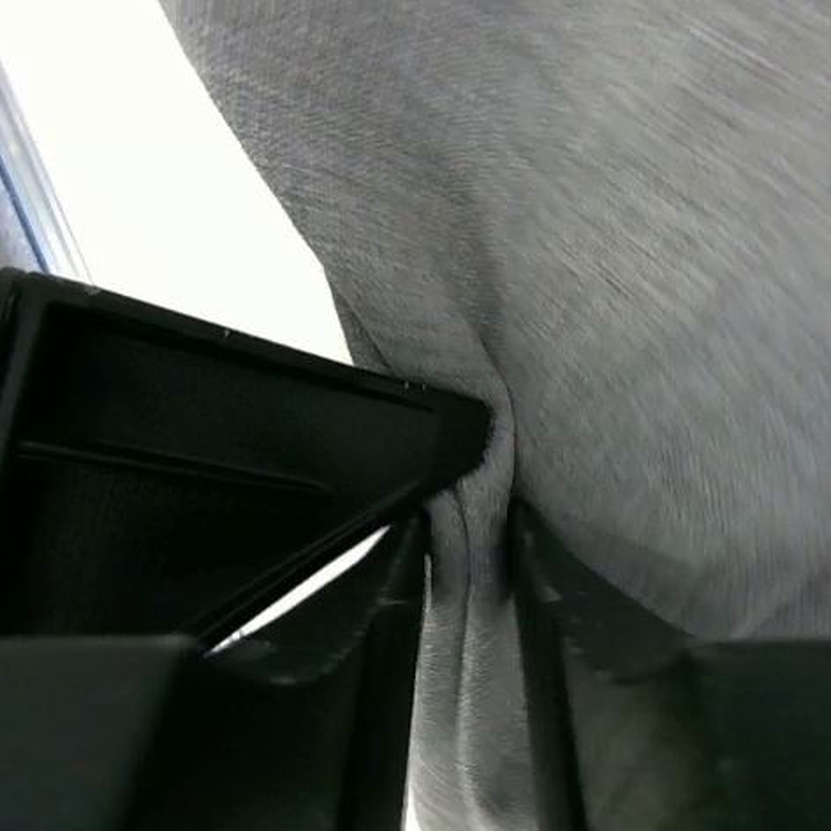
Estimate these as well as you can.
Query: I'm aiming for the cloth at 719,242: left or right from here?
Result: right
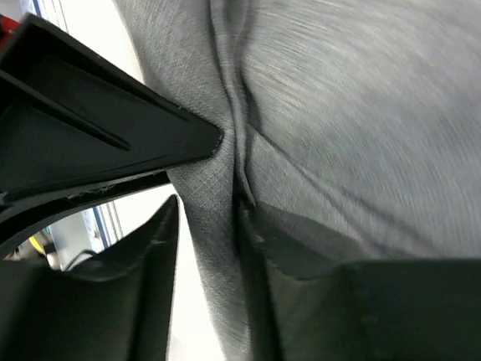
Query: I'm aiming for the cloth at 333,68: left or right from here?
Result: right
